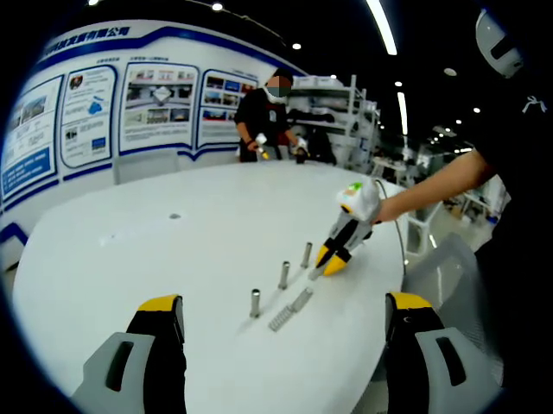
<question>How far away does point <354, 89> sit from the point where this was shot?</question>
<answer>177.5 cm.</answer>
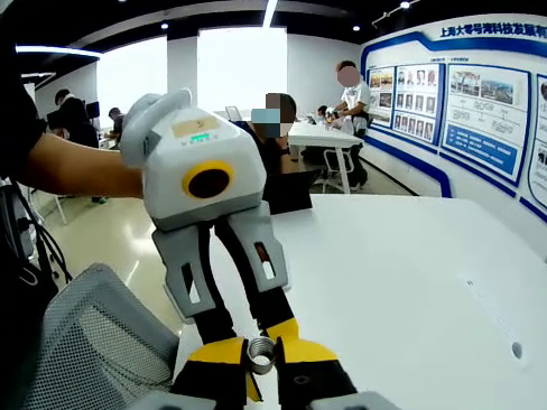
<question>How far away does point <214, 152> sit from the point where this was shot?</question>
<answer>11.3 cm.</answer>
